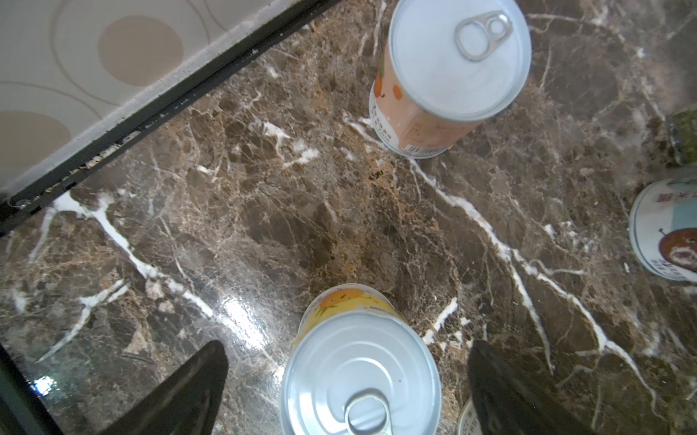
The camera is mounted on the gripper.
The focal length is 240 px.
In the actual world, the spot at pixel <441, 170> is how far from the spot at pixel <70, 75>, in cm? No need to be exact. Say it as you would aloud.
Answer: Twenty-eight centimetres.
The spot at pixel <304, 133> from the spot at pixel <330, 249>, distance, in cm? No need to be exact. Say it as you would aloud.
Answer: Eight centimetres.
Distance of the spot at pixel <330, 249> from camera < 10 centimetres?
Answer: No.
